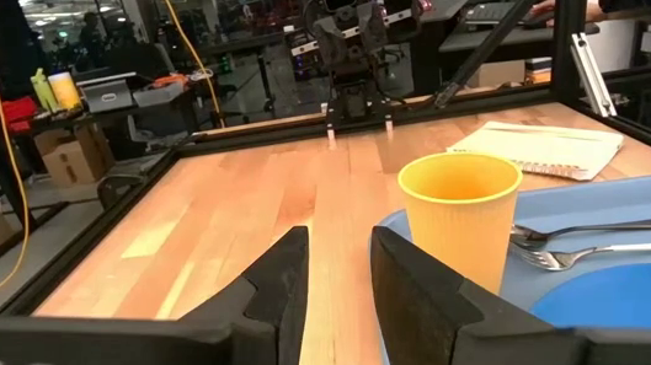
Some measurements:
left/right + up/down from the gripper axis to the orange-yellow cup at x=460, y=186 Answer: right: 11.9 cm, down: 6.5 cm
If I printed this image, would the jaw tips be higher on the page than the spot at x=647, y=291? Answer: yes
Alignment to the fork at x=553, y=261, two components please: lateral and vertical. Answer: right: 21.5 cm, down: 13.9 cm
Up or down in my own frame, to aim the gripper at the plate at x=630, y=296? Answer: down
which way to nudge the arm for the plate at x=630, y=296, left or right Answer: right
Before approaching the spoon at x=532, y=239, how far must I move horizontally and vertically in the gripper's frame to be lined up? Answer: right: 21.2 cm, down: 13.4 cm
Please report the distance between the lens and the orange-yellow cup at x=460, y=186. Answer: around 32.4 cm
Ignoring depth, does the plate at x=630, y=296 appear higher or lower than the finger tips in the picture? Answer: lower
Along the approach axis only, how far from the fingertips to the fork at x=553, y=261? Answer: around 21.0 cm
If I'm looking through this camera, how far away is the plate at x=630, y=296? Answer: around 28.5 cm
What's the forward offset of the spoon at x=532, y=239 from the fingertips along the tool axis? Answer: around 24.2 cm
